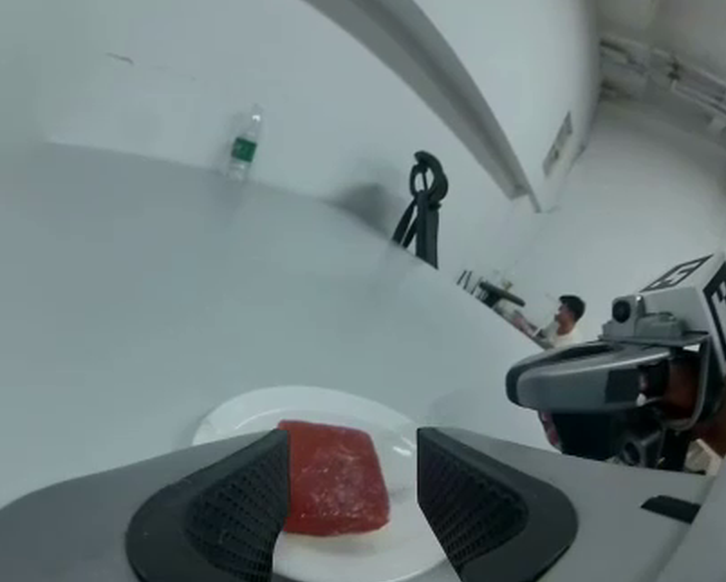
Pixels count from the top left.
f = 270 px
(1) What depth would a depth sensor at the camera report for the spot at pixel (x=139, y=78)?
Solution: It's roughly 17.6 inches from the lens.
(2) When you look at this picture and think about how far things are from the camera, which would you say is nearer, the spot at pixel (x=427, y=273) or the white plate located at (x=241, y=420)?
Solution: The white plate located at (x=241, y=420) is closer to the camera.
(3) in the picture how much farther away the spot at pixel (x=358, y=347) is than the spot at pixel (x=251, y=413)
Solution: by 5.1 inches
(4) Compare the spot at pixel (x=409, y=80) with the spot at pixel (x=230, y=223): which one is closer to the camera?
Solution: I'd say the spot at pixel (x=230, y=223).
